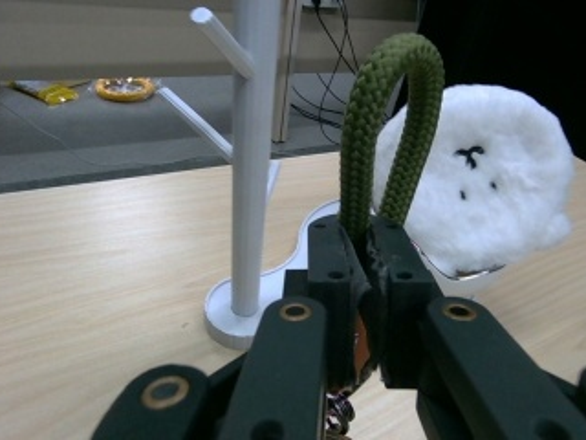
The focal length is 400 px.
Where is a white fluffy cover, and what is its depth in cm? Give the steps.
Location: (478, 233)
Opposite edges: (474, 271), (526, 95)
Size in pixels = √((526 - 474)² + (271 - 95)²) = 184 px
Actual size ≈ 12.8 cm
Depth = focal length × actual size / size in pixels = 400 × 12.8 / 184 = 27.8 cm
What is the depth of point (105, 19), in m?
1.219
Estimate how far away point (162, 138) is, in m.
1.748
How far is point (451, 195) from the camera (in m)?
0.269
